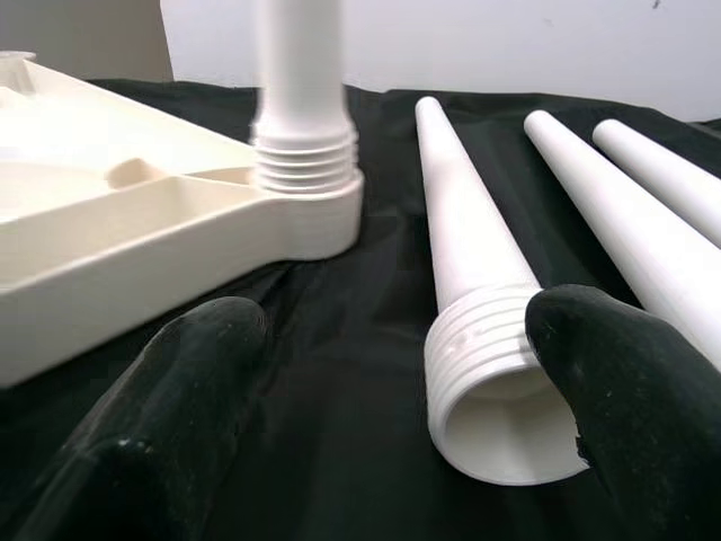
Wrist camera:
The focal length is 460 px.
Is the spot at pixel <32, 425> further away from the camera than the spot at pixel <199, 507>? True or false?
True
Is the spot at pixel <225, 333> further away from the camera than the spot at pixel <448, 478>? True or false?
False
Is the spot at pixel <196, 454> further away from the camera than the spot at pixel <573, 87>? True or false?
False
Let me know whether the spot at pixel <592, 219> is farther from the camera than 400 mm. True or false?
False
